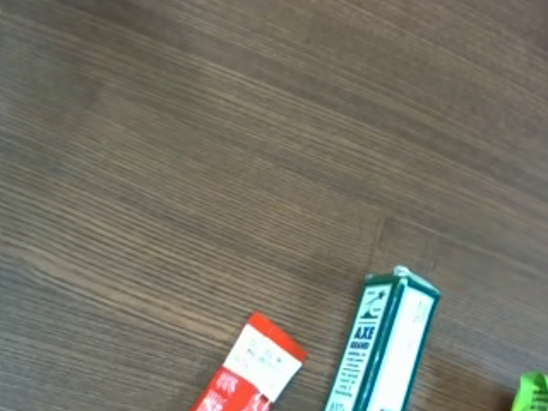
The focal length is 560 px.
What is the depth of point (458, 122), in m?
0.325
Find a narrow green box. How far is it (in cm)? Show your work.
Pixel: (382, 353)
Edges: (341, 360), (411, 383)
Span in the image = sqrt((411 - 341)^2 + (383 - 360)^2) = 74 px
Actual span: about 3.5 cm
Depth = focal length * actual span / span in the image = 560 * 3.5 / 74 = 26.5 cm
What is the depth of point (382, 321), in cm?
26.8
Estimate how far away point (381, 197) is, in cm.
30.5
